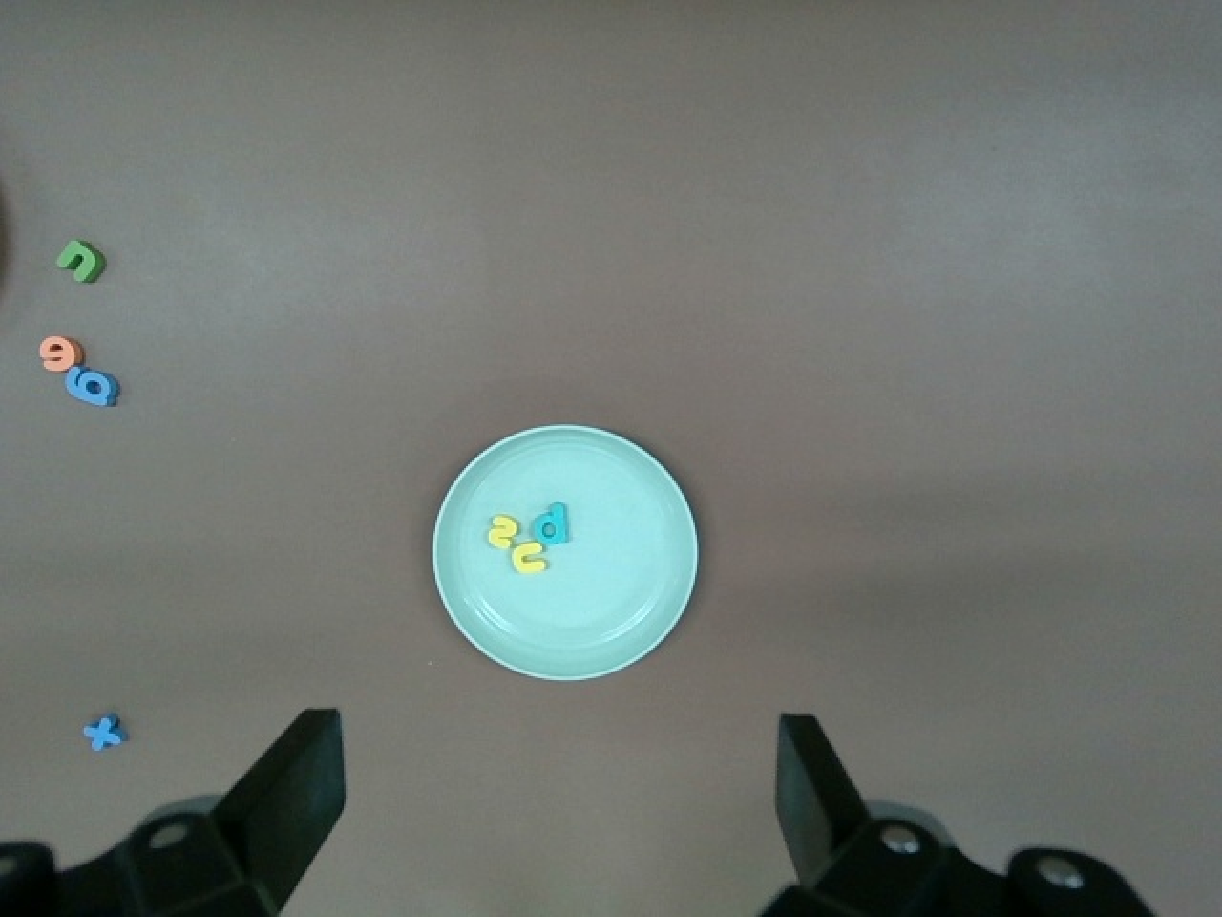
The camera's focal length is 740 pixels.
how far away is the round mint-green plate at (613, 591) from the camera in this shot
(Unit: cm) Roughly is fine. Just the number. 58
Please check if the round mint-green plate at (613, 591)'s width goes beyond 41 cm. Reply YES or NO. NO.
